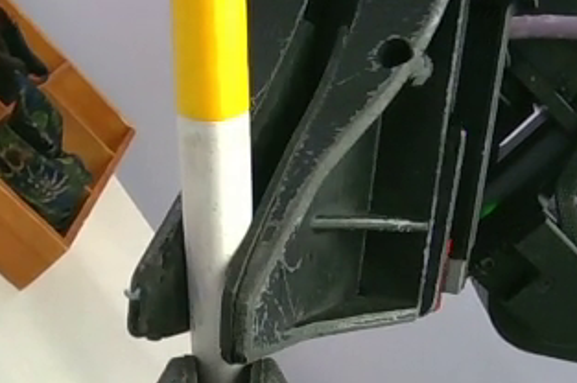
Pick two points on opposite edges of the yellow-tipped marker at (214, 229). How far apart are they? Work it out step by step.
Actual span ≈ 1.1 cm
Edges: (184, 230), (247, 228)
Apparent span = √((247 − 184)² + (230 − 228)²) = 63 px
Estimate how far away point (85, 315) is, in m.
0.53
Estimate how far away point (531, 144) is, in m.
0.26
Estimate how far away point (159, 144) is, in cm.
77.0
